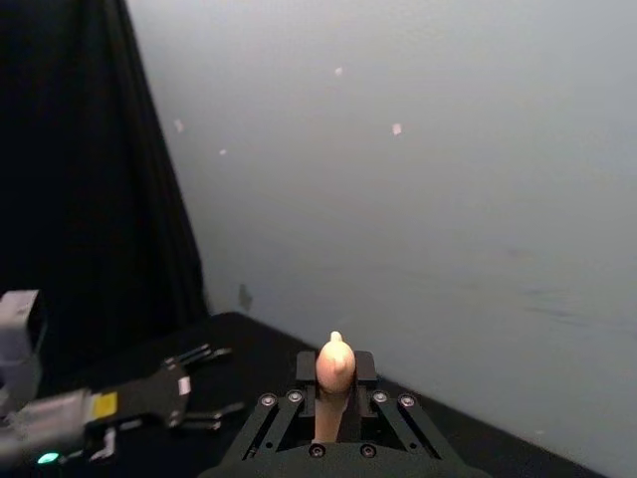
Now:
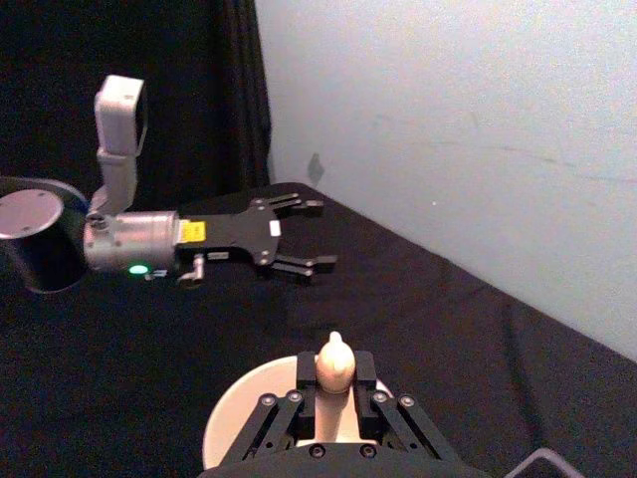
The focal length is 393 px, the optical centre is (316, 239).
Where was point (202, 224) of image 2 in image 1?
[114, 396]
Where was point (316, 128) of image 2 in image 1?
[238, 261]
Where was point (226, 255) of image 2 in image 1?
[139, 422]
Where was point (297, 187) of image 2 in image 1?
[228, 318]
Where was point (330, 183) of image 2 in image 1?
[259, 309]
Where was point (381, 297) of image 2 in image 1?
hidden
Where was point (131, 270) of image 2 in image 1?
[40, 460]
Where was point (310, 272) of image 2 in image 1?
[218, 424]
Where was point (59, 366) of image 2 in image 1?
out of view
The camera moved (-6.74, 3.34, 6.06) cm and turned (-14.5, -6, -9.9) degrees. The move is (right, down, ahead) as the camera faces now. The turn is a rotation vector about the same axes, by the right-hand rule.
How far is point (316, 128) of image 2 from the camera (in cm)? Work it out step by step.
Match in image 1: (238, 261)
Lens distortion: small
Without the rotation = (238, 261) rotated by (14.5, 6, 9.9) degrees = (285, 151)
Parallax in x = 285 - 316 = -31 px
Pixels from centre = 285 - 316 = -31 px
Depth = (focal length × move right - pixels from centre × move ahead) / parallax = (393 × (-6.74) - (-31) × 6.06) / (-31) = (-2648.82 - (-187.86)) / (-31) = -2460.96 / (-31) = 79.4 cm
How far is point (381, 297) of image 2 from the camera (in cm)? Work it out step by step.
Match in image 1: hidden, so can't triangulate
Depth ≈ 50.0 cm
